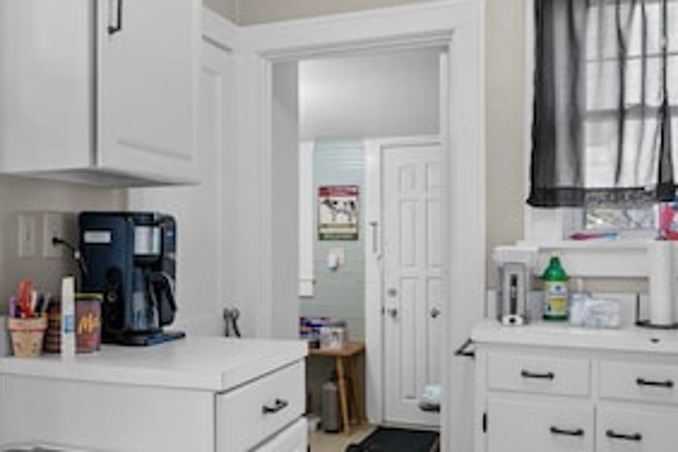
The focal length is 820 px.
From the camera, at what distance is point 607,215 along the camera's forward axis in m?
3.52

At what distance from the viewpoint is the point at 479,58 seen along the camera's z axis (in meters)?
3.52

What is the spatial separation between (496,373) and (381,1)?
1671 mm

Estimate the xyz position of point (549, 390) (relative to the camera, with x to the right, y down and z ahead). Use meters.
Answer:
(0.68, 0.56, 2.89)

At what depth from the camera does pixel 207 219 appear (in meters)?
3.51

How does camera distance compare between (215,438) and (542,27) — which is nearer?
(215,438)

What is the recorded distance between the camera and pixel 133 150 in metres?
2.17

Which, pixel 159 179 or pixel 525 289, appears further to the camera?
pixel 525 289

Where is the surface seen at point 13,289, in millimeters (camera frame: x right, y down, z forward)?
(-909, 176, 2162)

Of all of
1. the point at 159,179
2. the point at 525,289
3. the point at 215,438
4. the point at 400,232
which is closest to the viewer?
the point at 215,438

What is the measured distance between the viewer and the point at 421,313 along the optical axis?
20.8 feet

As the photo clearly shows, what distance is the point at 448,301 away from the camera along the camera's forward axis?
11.7ft

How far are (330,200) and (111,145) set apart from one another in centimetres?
503

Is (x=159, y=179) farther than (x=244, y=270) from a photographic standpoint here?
No

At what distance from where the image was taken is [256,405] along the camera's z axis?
2032mm

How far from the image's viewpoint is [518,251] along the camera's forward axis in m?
3.32

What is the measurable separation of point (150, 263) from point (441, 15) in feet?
5.94

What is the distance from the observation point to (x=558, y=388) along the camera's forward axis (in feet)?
9.45

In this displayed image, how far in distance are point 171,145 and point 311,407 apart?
403cm

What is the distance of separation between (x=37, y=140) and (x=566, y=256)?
2161 mm

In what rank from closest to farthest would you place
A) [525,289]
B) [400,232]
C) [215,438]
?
[215,438] → [525,289] → [400,232]

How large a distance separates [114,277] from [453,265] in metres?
1.65

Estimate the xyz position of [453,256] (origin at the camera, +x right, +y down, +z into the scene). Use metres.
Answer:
(0.45, 0.13, 3.54)
